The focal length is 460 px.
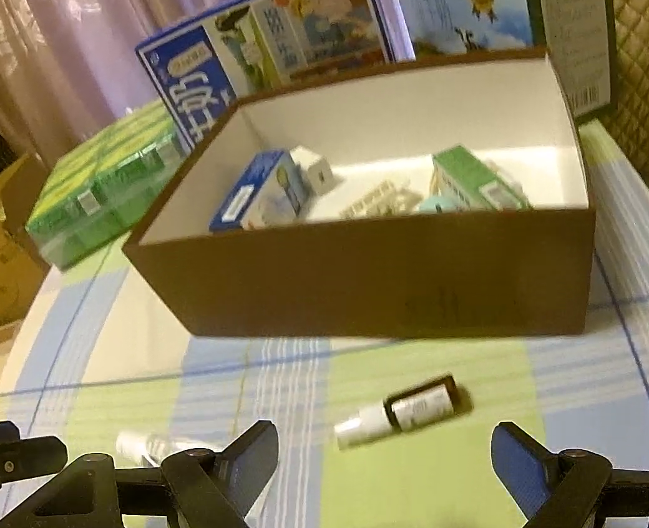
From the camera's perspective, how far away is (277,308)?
0.360 meters

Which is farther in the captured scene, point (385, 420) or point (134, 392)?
point (134, 392)

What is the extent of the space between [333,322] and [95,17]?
5.139 ft

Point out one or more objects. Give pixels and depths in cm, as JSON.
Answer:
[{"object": "bottle", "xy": [405, 411], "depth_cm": 28.0}]

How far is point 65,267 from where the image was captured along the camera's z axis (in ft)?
2.101

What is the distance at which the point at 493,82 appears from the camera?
0.415 metres

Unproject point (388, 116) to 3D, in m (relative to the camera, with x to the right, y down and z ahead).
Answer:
(0.065, -0.159, 0.481)

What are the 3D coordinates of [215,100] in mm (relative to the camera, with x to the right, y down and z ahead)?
(-137, -203, 543)

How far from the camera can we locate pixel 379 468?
0.917 feet

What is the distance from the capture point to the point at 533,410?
268mm

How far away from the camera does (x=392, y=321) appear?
1.099 feet

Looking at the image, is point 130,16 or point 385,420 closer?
point 385,420

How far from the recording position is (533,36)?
378 mm

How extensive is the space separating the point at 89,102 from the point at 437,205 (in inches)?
64.59

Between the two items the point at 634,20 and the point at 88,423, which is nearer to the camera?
the point at 88,423

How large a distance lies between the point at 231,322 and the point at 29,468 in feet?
0.757

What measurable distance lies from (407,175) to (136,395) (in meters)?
0.356

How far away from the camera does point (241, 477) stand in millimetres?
99
